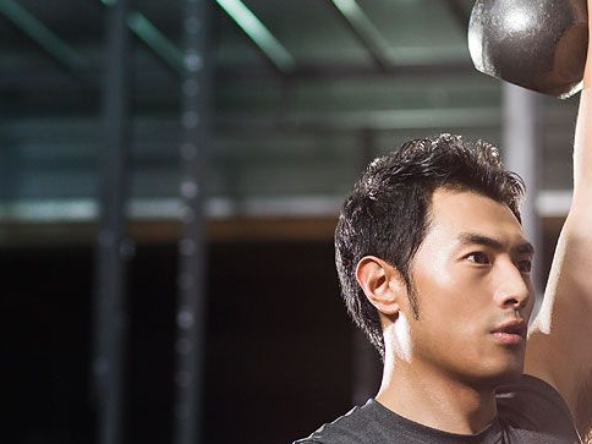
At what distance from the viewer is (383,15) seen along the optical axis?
47.6 feet

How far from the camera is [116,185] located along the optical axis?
10.3 m

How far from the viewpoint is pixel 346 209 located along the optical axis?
3.96 meters

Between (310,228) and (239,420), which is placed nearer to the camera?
(310,228)

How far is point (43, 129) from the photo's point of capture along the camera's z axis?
16613 mm

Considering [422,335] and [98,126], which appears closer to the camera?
[422,335]

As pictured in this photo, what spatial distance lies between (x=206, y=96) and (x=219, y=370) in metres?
9.29

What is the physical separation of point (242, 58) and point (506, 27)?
37.7ft

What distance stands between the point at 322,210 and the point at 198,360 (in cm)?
603

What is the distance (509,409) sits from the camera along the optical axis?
156 inches

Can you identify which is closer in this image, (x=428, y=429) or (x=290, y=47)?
(x=428, y=429)

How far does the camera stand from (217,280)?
17.7 metres

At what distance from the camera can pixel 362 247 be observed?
12.8ft

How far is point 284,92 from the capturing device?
1548 cm

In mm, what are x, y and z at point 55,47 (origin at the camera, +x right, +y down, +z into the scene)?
(-951, -693, 15297)

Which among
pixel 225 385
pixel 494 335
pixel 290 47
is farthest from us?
pixel 225 385

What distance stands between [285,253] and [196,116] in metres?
7.06

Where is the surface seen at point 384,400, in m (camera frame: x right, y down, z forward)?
(0.09, 0.18, 3.88)

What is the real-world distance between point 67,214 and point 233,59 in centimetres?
122

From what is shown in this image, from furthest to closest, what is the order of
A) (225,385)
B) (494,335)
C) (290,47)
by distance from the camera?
1. (225,385)
2. (290,47)
3. (494,335)

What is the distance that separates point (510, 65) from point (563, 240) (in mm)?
198

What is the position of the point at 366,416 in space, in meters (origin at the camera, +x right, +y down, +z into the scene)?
(0.07, 0.19, 3.85)

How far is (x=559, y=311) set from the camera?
4.12m
